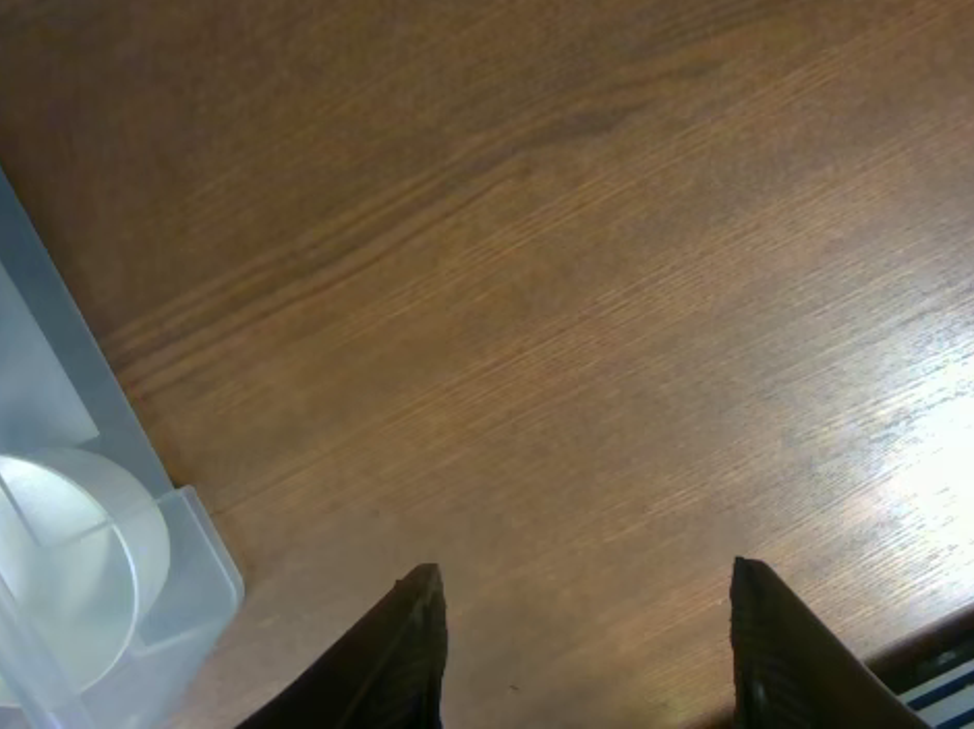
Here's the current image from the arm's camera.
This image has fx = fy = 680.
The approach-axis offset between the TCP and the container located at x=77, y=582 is 162 mm.
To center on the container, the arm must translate left.
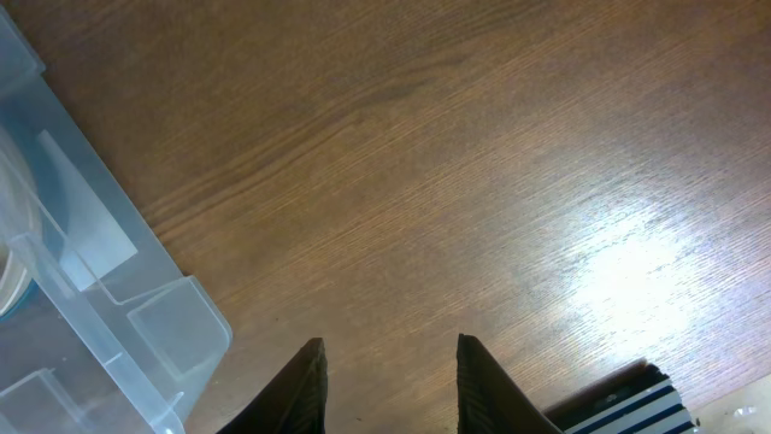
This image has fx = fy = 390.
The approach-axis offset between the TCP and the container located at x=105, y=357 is 90 mm.
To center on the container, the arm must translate left.
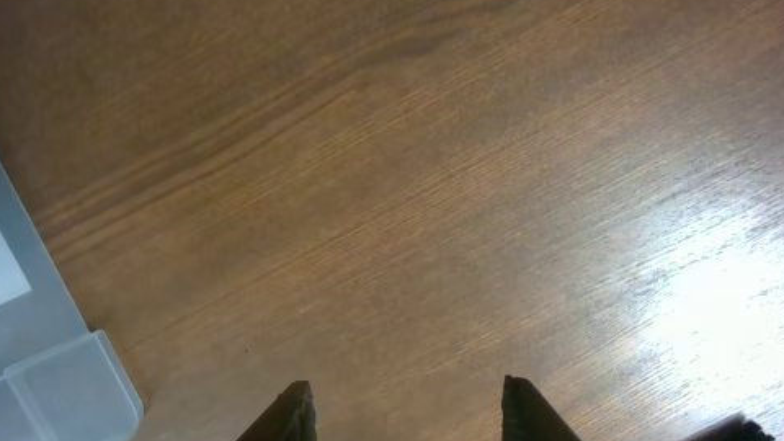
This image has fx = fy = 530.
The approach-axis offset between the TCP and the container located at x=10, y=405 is 193 mm.
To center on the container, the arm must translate left.
